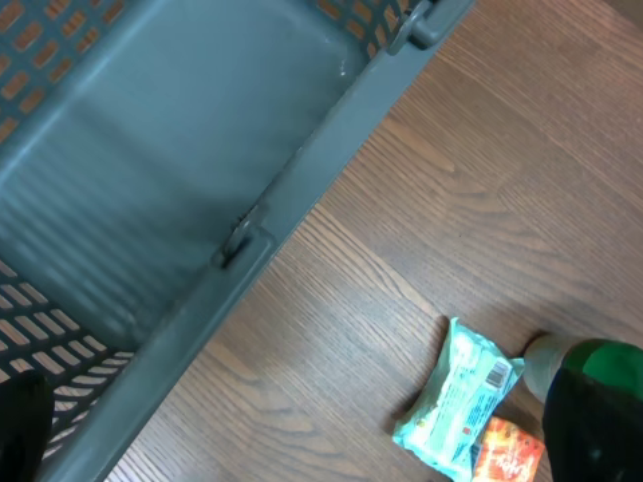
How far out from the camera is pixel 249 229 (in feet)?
0.515

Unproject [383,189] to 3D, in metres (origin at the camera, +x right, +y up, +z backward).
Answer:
(0.060, 0.051, -0.437)

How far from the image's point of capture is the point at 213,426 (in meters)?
0.391

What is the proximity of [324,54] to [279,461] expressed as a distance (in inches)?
15.14

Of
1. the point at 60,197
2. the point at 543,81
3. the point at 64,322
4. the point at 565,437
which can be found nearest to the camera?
the point at 565,437

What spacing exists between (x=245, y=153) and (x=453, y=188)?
0.208m

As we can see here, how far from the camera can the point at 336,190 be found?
1.414 feet

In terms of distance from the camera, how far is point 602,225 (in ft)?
1.499

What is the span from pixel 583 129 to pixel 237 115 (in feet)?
1.160

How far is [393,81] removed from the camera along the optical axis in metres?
0.175

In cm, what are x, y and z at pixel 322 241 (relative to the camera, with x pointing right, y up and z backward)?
(0.0, -0.1, -42.3)

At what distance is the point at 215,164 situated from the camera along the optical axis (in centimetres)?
39.6

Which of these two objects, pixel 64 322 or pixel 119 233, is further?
pixel 119 233

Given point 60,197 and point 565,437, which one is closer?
point 565,437

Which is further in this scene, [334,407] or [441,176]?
[441,176]

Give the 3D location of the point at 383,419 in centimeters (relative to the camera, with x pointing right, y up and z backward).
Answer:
(5.7, -16.6, -40.8)

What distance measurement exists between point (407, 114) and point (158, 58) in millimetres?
251

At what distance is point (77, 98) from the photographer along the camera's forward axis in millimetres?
387

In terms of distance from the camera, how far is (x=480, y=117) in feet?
1.505

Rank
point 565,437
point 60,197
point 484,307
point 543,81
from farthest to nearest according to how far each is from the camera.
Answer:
point 543,81 > point 484,307 > point 60,197 > point 565,437

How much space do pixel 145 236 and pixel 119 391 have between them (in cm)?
26.0

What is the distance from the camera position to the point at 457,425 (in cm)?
38.3

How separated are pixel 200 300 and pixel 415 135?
352 mm
